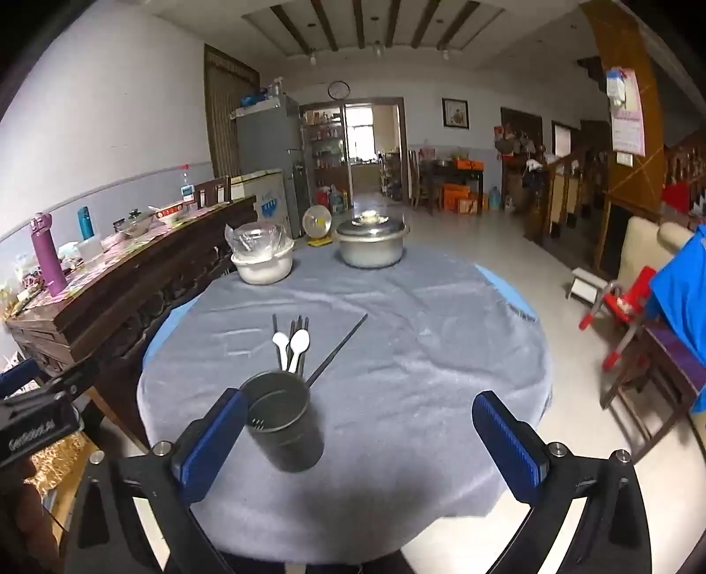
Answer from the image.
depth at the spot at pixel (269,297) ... 641 millimeters
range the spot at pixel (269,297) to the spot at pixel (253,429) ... 454 millimeters
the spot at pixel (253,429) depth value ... 228 millimeters
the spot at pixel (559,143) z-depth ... 3546 millimeters
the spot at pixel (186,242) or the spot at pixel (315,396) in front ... the spot at pixel (315,396)
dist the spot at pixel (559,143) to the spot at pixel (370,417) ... 6281 millimeters
